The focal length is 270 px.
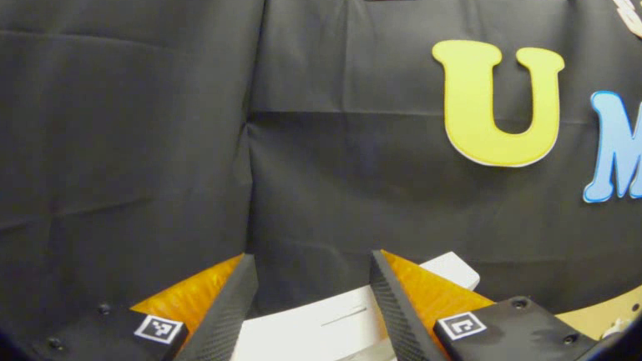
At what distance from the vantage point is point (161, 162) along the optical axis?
54.9 centimetres

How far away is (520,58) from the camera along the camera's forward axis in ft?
1.44

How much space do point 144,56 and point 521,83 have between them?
888 millimetres

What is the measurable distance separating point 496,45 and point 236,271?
0.71 metres

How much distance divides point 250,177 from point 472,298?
769mm

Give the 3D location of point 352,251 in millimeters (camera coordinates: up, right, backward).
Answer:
(-220, 86, -697)

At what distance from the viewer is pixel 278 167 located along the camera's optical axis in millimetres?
769

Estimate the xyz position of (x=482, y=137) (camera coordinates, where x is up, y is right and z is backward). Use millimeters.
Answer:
(99, 370, -523)

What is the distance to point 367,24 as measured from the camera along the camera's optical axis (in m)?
0.61

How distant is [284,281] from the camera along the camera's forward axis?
810mm

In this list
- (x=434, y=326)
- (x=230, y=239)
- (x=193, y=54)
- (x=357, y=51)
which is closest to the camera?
(x=434, y=326)

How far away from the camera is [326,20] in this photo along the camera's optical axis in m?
0.67

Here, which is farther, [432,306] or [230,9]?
[230,9]

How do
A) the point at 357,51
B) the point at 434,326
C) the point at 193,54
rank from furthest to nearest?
the point at 357,51 → the point at 193,54 → the point at 434,326

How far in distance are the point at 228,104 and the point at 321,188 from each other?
0.38m

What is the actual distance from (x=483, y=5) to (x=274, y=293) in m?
1.18

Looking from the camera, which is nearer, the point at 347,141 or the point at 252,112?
the point at 347,141

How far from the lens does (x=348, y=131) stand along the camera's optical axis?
668 millimetres

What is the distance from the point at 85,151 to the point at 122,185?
12.4 centimetres

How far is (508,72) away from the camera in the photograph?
470mm

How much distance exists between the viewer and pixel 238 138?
74.9 cm

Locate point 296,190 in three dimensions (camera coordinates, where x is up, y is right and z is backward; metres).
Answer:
(-0.033, -0.067, -0.744)

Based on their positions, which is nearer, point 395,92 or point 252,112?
point 395,92
